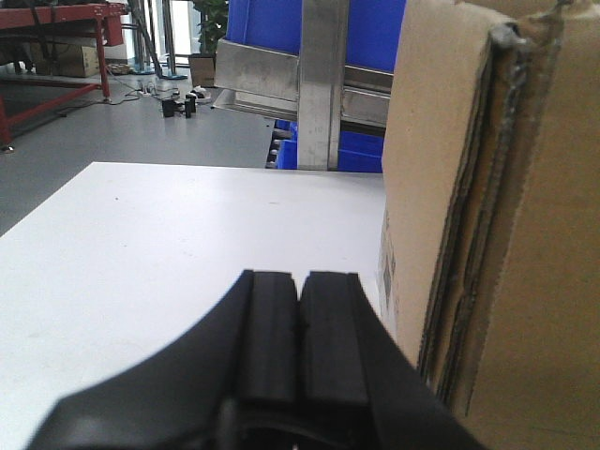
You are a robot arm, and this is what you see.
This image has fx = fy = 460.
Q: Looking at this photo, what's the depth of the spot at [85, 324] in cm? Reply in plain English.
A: 37.8 centimeters or so.
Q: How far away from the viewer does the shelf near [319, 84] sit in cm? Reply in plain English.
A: Somewhere near 67.7 centimeters.
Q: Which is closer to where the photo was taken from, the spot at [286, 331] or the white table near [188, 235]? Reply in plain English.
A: The spot at [286, 331] is nearer.
